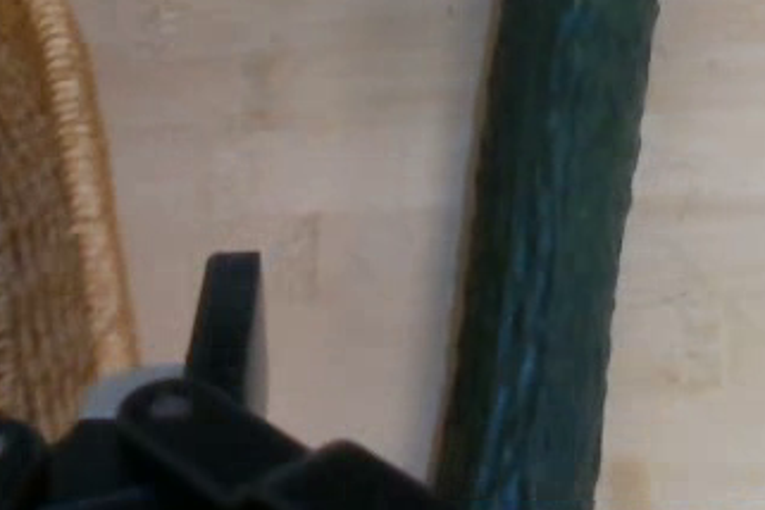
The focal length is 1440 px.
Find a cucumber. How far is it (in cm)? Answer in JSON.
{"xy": [573, 117], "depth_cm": 34.3}
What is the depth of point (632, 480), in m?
0.344
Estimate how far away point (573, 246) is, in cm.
33.5
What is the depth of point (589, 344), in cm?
33.2
